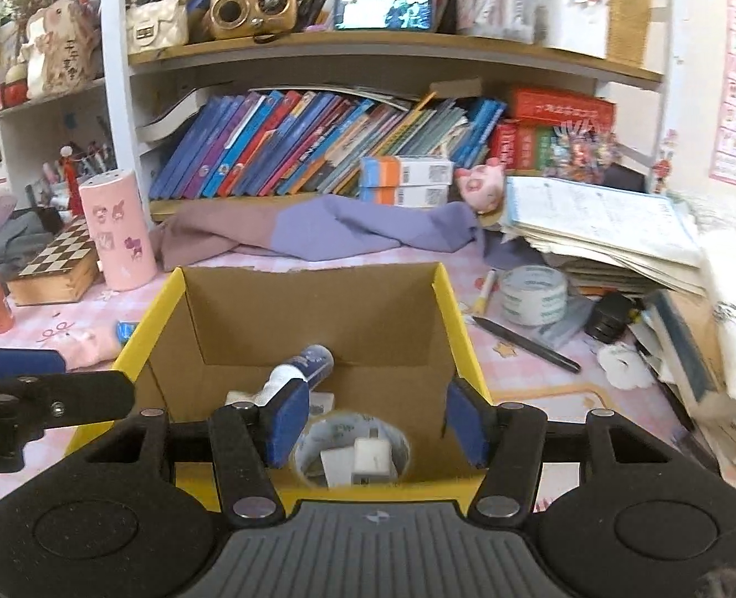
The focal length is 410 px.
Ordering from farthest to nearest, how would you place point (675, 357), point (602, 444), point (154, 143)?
point (154, 143) > point (675, 357) > point (602, 444)

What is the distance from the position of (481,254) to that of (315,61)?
1.581 feet

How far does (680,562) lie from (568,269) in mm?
488

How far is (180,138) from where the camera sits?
2.229 feet

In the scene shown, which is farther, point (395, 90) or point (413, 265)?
point (395, 90)

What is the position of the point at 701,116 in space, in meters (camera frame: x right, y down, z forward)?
(0.903, -0.488, 0.764)

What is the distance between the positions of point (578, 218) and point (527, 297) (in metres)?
0.142

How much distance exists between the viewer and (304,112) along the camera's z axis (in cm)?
64.2

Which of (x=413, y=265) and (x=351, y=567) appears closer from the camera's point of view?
(x=351, y=567)

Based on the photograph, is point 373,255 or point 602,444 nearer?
point 602,444

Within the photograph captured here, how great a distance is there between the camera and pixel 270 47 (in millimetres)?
561

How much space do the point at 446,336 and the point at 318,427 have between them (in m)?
0.119

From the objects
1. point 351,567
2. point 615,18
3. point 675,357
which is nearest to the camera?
point 351,567

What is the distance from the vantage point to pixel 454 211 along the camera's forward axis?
0.632 meters

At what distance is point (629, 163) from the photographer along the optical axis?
626mm

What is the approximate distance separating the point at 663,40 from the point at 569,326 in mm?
580

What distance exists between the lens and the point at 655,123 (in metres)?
0.547

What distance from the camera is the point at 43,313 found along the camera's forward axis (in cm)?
47.3

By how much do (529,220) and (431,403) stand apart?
245mm

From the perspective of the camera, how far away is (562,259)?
469mm

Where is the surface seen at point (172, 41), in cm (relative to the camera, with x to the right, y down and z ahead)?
(-31.0, -40.1, 50.6)

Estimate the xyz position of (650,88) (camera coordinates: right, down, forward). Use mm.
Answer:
(502, -371, 538)

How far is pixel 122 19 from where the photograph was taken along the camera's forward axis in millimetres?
461
